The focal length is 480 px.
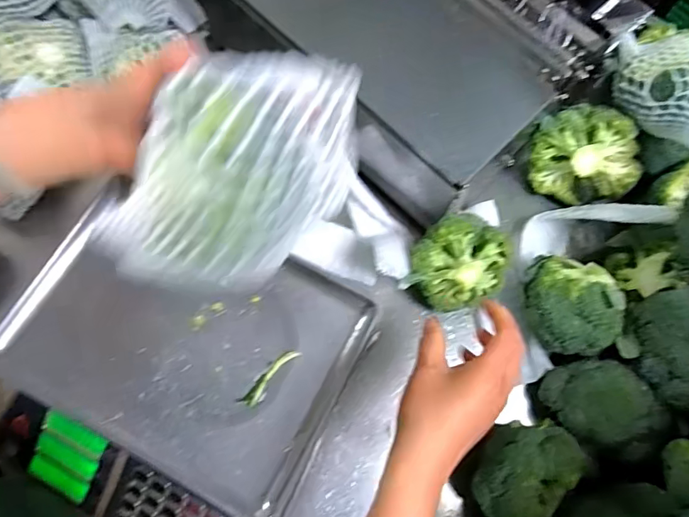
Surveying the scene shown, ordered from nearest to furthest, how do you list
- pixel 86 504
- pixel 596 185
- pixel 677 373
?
1. pixel 677 373
2. pixel 86 504
3. pixel 596 185

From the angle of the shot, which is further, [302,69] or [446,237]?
[446,237]

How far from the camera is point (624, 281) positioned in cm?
58.2

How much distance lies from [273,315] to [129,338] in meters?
0.145

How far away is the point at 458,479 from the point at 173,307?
0.391 m

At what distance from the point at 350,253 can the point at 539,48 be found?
32.5cm

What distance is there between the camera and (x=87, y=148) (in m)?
0.338

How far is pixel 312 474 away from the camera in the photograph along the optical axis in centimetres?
55.5

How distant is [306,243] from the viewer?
618 mm

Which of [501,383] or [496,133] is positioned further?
[496,133]

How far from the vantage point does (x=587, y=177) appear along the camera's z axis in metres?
0.607

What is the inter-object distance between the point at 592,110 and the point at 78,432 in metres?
0.687

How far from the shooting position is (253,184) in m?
0.256

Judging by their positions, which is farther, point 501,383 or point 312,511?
point 312,511

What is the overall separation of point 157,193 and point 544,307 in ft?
1.392

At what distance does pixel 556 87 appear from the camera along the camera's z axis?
52.2 centimetres

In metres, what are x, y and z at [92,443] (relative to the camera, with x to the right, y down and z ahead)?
(-0.258, 0.189, 0.500)

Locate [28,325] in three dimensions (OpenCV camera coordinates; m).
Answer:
(-0.314, 0.066, 0.487)

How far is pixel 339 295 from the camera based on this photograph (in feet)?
1.690

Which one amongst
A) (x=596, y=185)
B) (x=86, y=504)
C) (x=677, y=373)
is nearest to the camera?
(x=677, y=373)

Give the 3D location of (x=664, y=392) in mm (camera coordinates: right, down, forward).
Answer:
(327, 137, 481)

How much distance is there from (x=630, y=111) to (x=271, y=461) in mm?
560

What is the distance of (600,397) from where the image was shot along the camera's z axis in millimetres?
506
